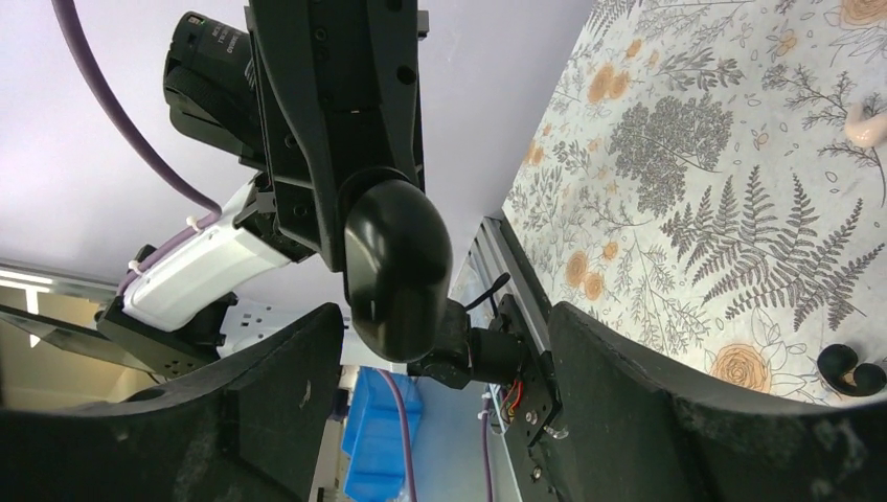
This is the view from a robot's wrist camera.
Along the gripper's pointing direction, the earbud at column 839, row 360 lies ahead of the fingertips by 2 cm.
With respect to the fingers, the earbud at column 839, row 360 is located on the right.
